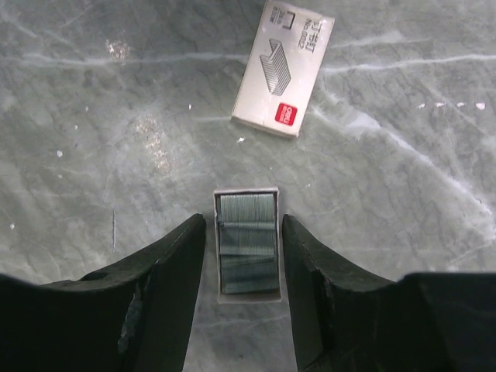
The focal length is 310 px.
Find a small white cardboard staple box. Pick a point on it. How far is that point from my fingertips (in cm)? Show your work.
Where the fingertips would meet: at (242, 222), depth ≈ 14.9 cm
Small white cardboard staple box: at (274, 296), depth ≈ 15.6 cm
Forward = object depth - fingertip depth = 15.6 - 14.9 = 0.7 cm
Right of the fingertips ≈ 1.6 cm
Down from the fingertips ≈ 3.9 cm
Total distance = √(forward² + right² + down²) = √(0.7² + 1.6² + 3.9²) = 4.3 cm
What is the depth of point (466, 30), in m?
0.15
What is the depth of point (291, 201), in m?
0.15
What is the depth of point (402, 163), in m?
0.15
